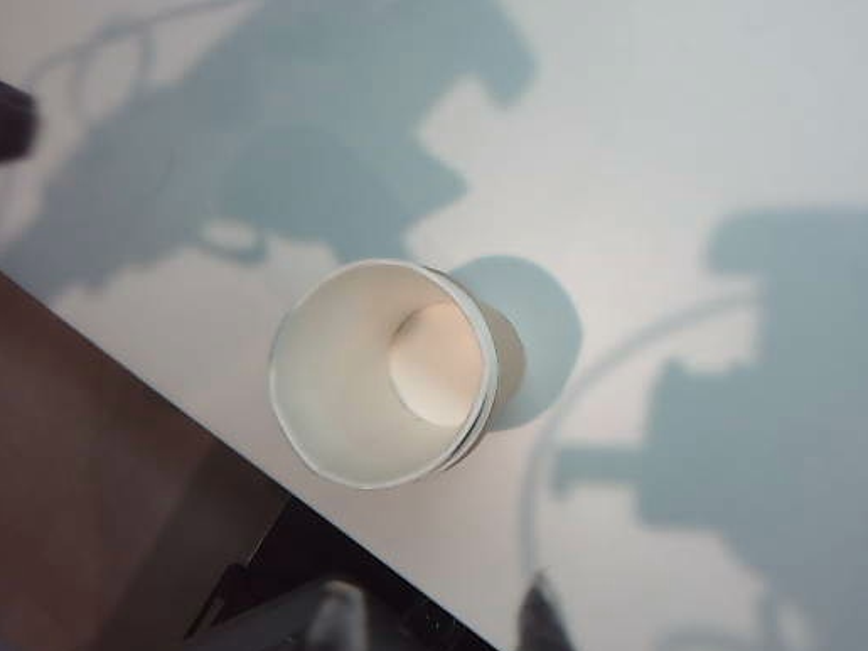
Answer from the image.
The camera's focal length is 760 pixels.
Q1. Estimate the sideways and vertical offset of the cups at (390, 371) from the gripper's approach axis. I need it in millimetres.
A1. 51 mm to the left, 123 mm down.

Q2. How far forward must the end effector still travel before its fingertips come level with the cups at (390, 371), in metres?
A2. 0.204 m.

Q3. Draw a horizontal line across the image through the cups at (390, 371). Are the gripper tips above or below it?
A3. Below.

